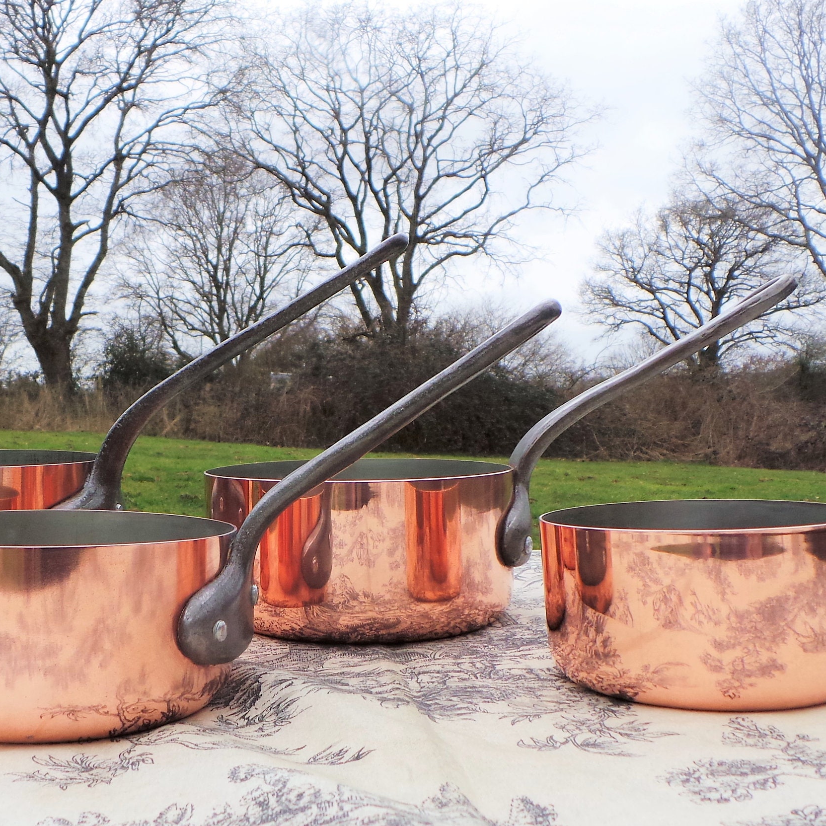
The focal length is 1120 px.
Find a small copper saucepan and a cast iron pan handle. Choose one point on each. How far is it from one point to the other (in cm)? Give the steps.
Small copper saucepan: pixel (86, 600), depth ≈ 36.7 cm
Cast iron pan handle: pixel (235, 585), depth ≈ 39.9 cm
Difference across the image ≈ 4.8 cm
Depth difference = 39.9 − 36.7 = 3.2 cm
Straight-line distance = √(difference across the image² + depth difference²) = √(4.8² + 3.2²) = 5.8 cm
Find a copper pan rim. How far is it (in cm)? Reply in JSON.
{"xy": [50, 524], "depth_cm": 47.0}
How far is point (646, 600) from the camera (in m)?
0.40
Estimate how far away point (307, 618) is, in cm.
51.5
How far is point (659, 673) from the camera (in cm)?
40.8
